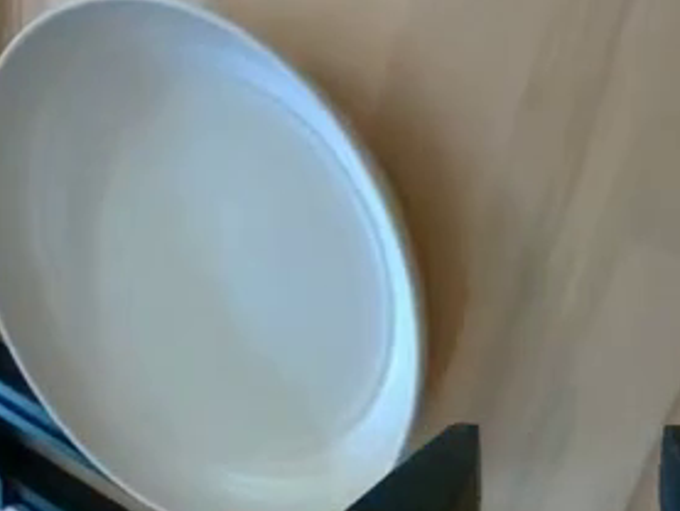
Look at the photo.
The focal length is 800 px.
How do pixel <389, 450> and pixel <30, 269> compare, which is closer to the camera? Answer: pixel <389, 450>
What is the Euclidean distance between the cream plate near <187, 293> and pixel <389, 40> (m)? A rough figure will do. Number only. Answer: 0.14
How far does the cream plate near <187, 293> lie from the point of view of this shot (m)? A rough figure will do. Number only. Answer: 0.34
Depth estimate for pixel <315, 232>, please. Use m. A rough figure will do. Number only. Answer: 0.29
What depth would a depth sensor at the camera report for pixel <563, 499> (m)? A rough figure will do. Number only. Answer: 0.26
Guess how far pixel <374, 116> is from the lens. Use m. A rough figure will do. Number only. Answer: 0.26
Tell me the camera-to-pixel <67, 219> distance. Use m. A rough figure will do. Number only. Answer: 0.34
